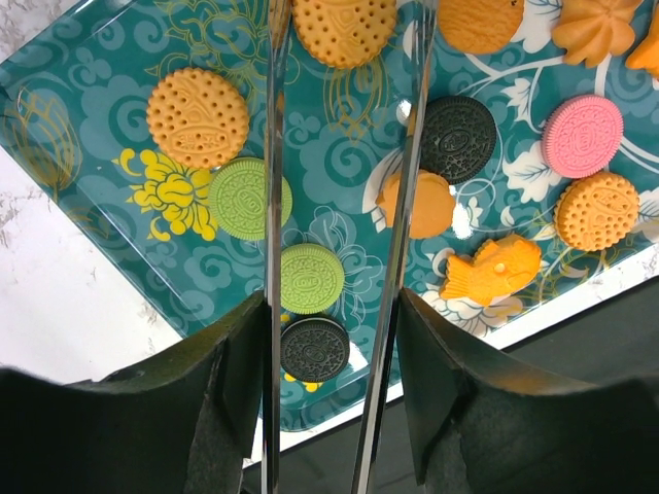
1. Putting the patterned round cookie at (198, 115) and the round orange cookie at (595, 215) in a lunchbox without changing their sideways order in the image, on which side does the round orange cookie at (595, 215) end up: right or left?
Right.
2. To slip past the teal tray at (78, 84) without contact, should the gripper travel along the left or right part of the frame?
Right.
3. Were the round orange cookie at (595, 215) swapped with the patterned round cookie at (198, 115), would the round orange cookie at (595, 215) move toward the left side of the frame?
Yes.
